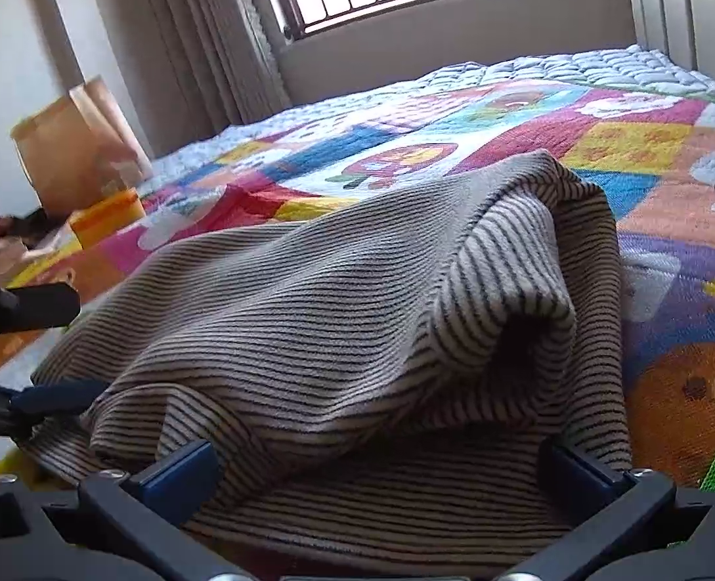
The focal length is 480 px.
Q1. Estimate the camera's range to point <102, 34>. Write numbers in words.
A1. one hundred eighty centimetres

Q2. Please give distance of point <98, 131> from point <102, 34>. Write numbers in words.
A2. one hundred twelve centimetres

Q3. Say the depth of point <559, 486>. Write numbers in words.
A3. ten centimetres

